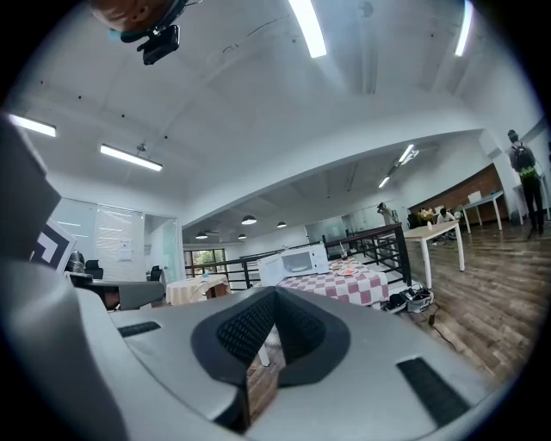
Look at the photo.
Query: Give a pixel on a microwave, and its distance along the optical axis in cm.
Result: (297, 261), 122cm
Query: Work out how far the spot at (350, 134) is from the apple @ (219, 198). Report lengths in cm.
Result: not in view
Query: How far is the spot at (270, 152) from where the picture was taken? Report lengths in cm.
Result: 224
